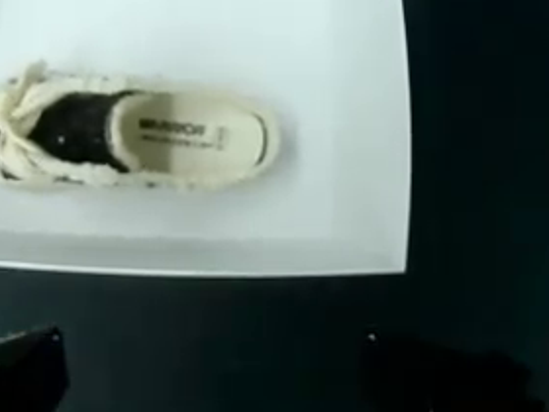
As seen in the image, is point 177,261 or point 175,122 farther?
point 175,122

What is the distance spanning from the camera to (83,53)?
31.6 centimetres

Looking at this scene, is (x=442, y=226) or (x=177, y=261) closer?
(x=177, y=261)

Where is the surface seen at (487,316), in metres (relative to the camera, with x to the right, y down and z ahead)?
(0.230, 0.117, 0.391)

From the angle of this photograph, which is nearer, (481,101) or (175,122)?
(175,122)

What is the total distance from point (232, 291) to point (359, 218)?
12.8cm

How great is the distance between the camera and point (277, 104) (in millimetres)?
346

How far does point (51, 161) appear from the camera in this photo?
0.755ft

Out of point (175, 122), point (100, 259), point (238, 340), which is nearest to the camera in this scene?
point (100, 259)

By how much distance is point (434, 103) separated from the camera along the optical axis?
1.215ft

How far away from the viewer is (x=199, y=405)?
1.136ft

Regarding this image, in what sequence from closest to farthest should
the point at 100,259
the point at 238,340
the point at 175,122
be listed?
the point at 100,259
the point at 175,122
the point at 238,340

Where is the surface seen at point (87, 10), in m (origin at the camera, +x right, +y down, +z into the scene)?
(-0.163, -0.176, 0.314)

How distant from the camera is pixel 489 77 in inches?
14.98

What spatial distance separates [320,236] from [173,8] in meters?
0.24

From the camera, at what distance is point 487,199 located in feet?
1.26

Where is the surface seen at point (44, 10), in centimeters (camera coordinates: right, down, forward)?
(-20.6, -18.1, 30.7)

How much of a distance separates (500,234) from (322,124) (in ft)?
0.73

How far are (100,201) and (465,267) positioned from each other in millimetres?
349

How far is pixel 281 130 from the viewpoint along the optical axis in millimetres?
347

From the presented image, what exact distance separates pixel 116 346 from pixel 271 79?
270 mm

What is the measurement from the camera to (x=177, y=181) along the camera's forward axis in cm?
28.4

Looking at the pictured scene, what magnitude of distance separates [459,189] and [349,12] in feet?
0.65
